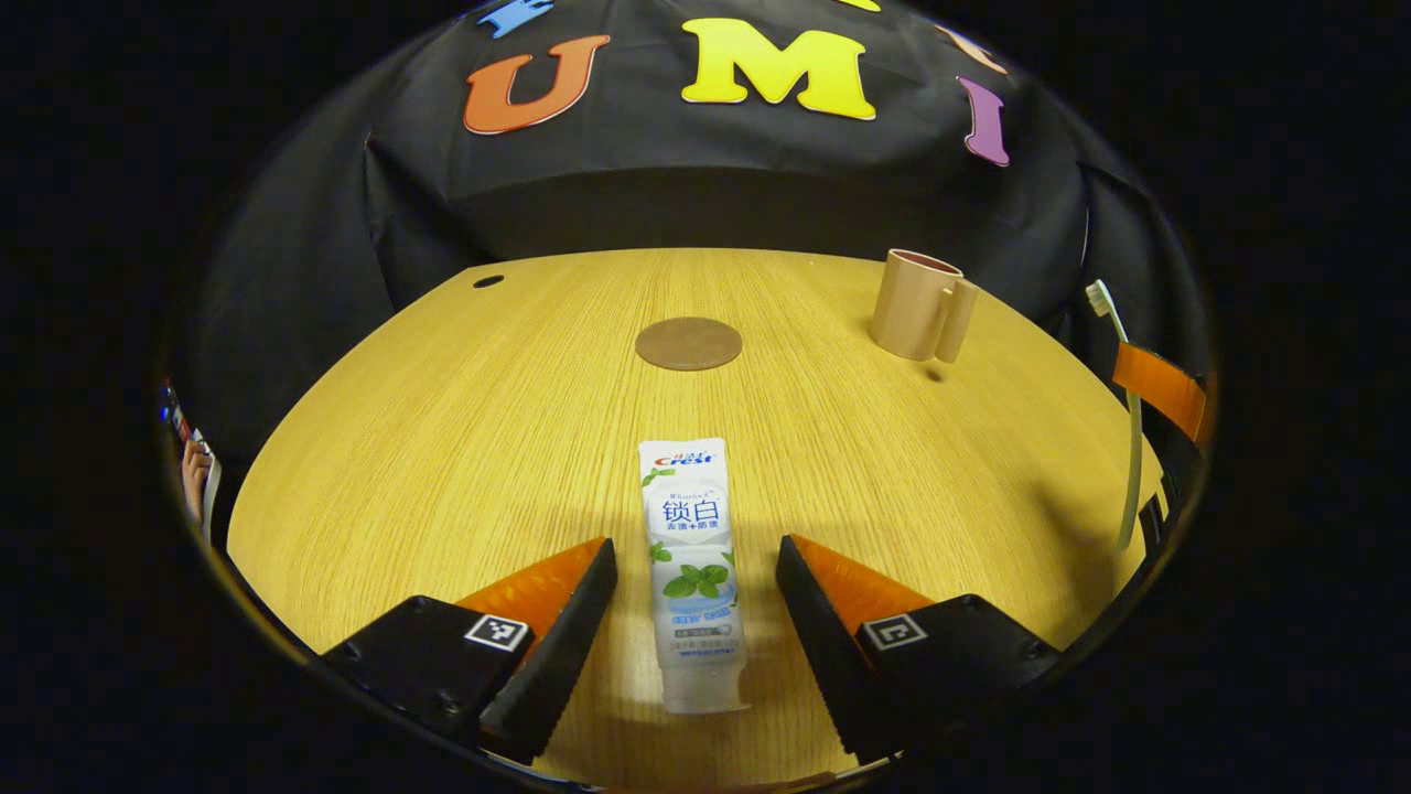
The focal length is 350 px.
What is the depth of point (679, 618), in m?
0.115
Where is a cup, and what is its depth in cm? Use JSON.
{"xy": [913, 320], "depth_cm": 25.2}
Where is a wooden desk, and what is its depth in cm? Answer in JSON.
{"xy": [441, 419], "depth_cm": 20.7}
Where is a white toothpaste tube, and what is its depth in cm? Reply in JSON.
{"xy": [695, 562], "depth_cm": 13.5}
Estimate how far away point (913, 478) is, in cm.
17.5
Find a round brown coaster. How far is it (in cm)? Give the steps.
Position in the image: (688, 343)
Edge pixels: (635, 344), (742, 344)
Apparent span = 742 − 635 = 107 px
True span ≈ 8.9 cm
Distance = focal length × true span ÷ apparent span = 350 × 8.9 ÷ 107 = 29.1 cm
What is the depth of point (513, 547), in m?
0.141
